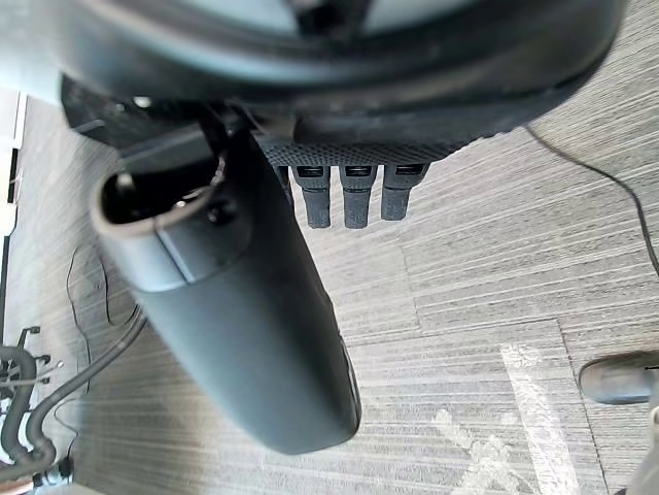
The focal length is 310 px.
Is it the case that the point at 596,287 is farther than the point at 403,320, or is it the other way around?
the point at 403,320

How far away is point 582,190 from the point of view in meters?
0.536

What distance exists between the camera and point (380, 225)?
30.17 inches

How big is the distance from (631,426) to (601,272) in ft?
0.788

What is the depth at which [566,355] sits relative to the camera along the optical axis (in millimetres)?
525

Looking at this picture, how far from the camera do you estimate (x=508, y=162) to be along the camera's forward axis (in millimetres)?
611

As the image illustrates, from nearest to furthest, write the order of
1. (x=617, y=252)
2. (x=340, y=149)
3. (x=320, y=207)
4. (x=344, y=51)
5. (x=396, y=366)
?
(x=344, y=51) < (x=340, y=149) < (x=320, y=207) < (x=617, y=252) < (x=396, y=366)

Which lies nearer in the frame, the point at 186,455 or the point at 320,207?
the point at 320,207

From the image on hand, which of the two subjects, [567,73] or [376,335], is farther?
[376,335]

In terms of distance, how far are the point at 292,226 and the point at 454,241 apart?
648mm

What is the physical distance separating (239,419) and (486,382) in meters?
0.649

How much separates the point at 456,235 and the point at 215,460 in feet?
3.408

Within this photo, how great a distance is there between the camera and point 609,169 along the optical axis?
51.8 centimetres

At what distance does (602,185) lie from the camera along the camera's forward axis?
0.520 meters

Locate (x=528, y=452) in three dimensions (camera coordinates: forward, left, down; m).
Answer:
(0.539, -0.342, 0.356)

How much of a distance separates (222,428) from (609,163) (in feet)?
3.978

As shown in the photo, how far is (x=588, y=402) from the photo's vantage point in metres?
0.501

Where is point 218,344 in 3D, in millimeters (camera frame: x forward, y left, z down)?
(56, 21, 17)

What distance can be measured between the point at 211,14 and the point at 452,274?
0.670m

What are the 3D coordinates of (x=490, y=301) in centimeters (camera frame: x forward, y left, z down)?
(60.3, -30.5, 10.1)

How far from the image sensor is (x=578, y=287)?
1.724 ft

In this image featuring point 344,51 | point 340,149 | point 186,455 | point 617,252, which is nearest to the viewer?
point 344,51

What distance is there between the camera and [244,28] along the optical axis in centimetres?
4.0
